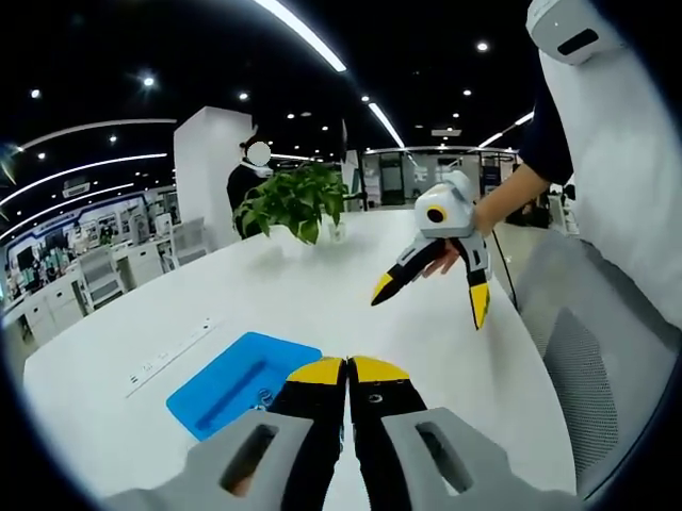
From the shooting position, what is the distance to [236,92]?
7.827 ft

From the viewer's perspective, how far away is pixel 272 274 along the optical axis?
65.1cm

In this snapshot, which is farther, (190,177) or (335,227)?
(190,177)

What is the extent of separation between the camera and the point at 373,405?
63mm

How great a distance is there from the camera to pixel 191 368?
26.3 cm

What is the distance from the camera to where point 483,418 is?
6.24 inches

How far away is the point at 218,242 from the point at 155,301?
2.571m

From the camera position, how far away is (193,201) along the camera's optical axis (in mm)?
2691

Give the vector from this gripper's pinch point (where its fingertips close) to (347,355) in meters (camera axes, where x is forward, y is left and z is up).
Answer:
(0.186, 0.000, -0.082)

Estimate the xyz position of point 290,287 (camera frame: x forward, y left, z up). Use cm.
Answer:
(54.3, 13.7, -7.6)

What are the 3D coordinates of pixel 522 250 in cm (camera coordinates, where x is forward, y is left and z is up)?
(291.6, -294.7, 10.6)

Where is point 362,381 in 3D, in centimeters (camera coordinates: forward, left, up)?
(8.2, -0.7, -5.1)

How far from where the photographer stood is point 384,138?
17.098ft

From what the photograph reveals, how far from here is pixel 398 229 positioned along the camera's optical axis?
3.574 ft

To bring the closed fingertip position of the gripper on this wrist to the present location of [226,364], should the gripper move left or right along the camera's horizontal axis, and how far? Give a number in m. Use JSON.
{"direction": "left", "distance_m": 0.156}

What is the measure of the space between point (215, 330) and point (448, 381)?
406mm

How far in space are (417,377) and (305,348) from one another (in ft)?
0.470

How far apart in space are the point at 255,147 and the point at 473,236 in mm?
1682

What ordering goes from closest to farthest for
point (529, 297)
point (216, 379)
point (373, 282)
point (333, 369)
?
point (333, 369) → point (216, 379) → point (529, 297) → point (373, 282)

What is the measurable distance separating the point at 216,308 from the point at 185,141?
3.504 meters

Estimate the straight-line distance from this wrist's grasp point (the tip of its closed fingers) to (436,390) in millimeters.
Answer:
176

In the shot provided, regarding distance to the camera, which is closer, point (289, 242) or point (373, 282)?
point (373, 282)

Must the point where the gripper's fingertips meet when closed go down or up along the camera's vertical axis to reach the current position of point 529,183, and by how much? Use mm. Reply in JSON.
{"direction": "up", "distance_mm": 173}

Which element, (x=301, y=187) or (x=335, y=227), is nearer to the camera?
(x=301, y=187)

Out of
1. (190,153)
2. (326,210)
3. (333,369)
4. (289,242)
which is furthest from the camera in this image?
(190,153)

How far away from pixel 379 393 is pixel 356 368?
2.5 centimetres

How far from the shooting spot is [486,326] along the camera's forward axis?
308 mm
